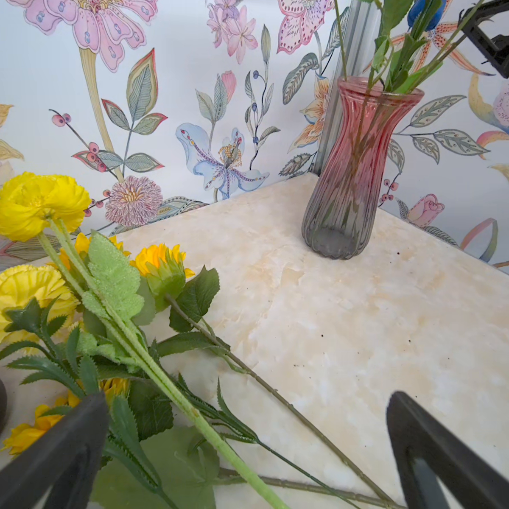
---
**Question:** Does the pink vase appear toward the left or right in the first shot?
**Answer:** right

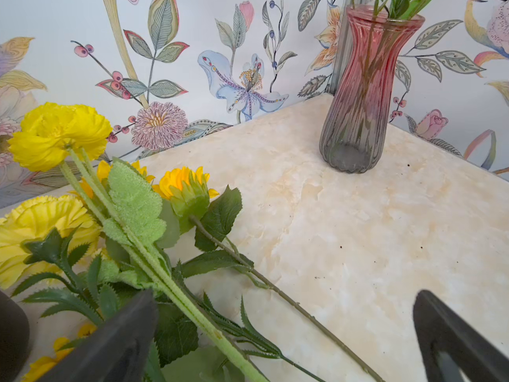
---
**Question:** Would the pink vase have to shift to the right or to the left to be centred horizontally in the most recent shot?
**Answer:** left

